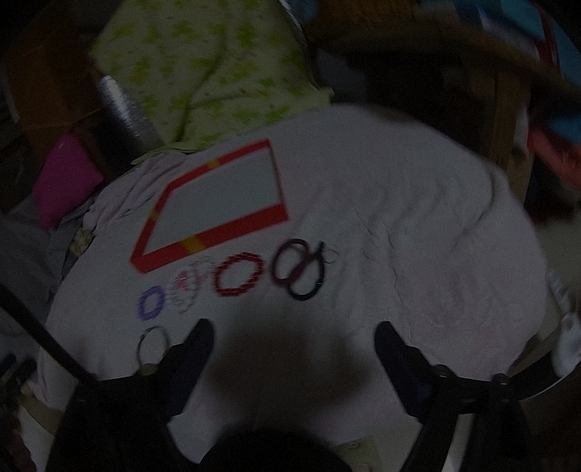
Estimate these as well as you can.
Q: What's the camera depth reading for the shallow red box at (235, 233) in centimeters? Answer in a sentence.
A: From the viewpoint of this photo, the shallow red box at (235, 233) is 31.1 centimeters away.
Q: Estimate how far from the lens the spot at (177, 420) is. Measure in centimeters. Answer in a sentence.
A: Looking through the camera, the spot at (177, 420) is about 16.6 centimeters away.
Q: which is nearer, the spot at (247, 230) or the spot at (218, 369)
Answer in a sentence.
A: Between the spot at (218, 369) and the spot at (247, 230), the nearer to the camera turns out to be the spot at (218, 369).
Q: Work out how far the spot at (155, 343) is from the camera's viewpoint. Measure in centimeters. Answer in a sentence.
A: The estimated depth of the spot at (155, 343) from the camera is 23.6 centimeters.
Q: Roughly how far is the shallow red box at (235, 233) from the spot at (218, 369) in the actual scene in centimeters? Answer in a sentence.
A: The direct distance between the shallow red box at (235, 233) and the spot at (218, 369) works out to 17.6 centimeters.
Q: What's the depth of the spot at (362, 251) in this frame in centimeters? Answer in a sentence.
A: The spot at (362, 251) has a depth from the camera of 24.3 centimeters.
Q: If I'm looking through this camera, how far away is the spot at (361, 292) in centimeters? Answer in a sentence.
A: Along the camera's viewing axis, the spot at (361, 292) is 21.2 centimeters out.
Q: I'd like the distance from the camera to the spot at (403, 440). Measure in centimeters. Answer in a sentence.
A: From the lens, the spot at (403, 440) is about 11.8 centimeters away.
